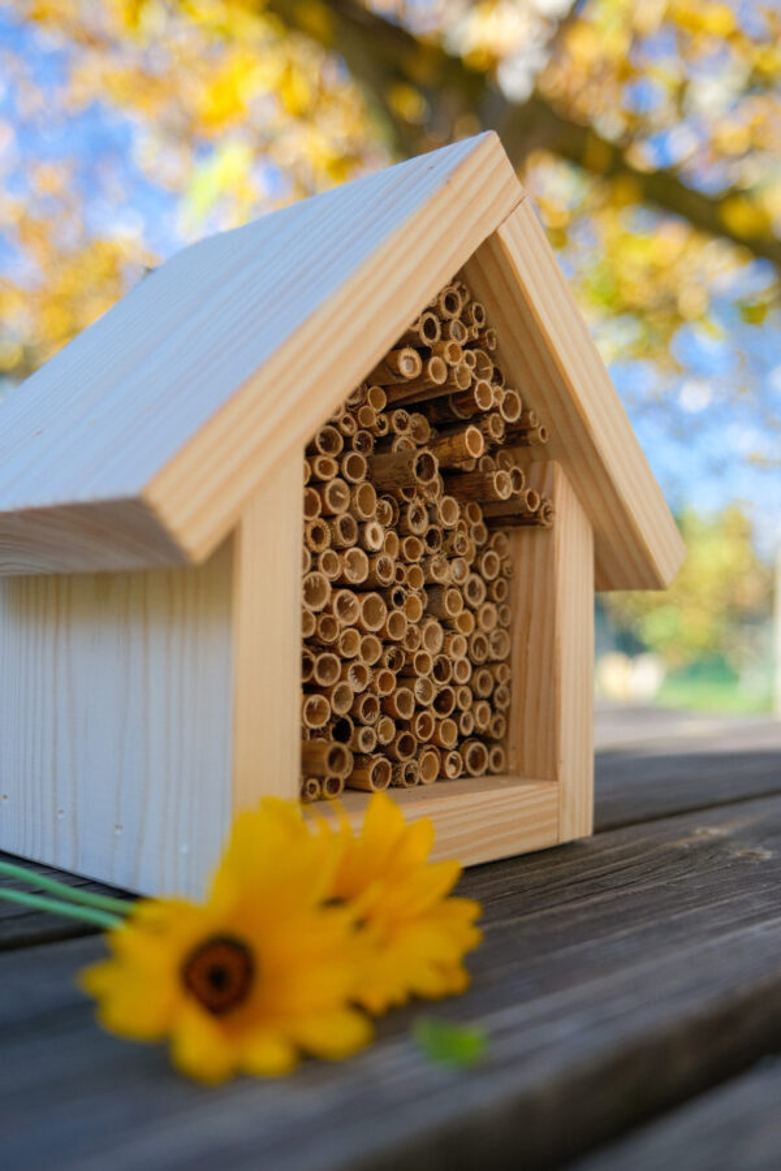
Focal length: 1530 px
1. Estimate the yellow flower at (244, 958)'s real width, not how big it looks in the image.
2.4 in.
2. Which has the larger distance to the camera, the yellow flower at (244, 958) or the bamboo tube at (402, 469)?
The bamboo tube.
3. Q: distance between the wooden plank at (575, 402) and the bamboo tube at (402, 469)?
2.6 in.
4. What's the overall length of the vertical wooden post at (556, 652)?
5.2 in.
